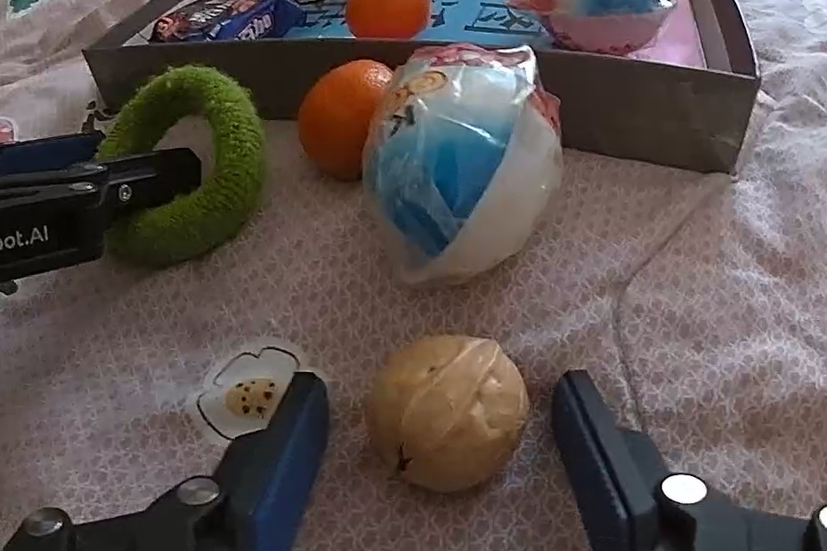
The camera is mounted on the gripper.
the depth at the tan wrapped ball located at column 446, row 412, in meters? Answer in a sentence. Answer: From the lens, the tan wrapped ball located at column 446, row 412 is about 0.101 m away.
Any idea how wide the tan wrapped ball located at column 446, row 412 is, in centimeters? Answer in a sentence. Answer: The breadth of the tan wrapped ball located at column 446, row 412 is about 3.2 cm.
